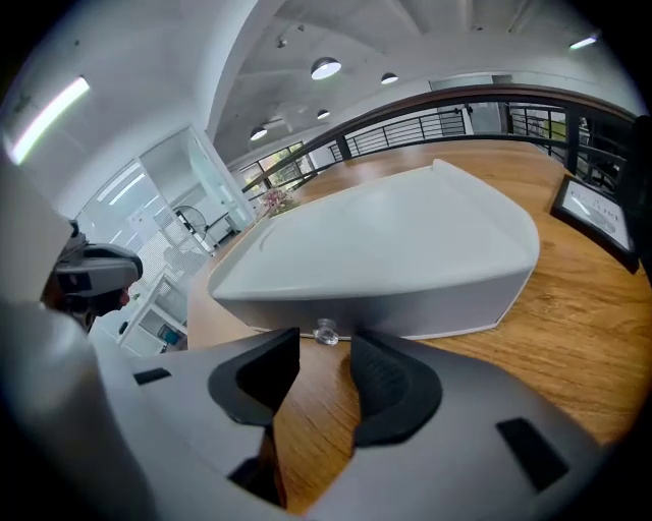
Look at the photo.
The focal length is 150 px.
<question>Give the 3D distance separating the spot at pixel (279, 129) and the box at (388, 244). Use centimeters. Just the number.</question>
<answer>602</answer>
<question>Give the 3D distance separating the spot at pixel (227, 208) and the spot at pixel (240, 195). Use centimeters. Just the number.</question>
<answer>95</answer>
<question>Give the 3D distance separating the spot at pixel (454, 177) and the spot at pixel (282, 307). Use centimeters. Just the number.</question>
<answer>17</answer>
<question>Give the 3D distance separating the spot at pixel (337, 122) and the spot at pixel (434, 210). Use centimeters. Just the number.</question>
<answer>766</answer>
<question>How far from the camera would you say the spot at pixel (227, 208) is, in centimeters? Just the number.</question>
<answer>291</answer>
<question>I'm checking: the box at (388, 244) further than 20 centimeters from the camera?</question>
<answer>No</answer>
